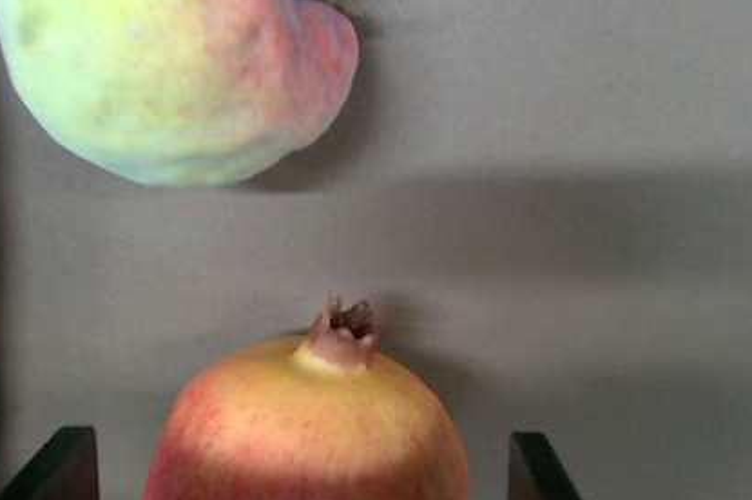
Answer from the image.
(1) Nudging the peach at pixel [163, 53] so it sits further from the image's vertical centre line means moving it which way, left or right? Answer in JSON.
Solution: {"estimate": "left"}
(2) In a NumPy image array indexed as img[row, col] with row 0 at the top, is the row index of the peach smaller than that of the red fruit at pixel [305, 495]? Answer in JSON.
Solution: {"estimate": "yes"}
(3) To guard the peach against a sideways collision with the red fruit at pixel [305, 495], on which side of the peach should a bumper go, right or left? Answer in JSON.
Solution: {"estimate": "right"}
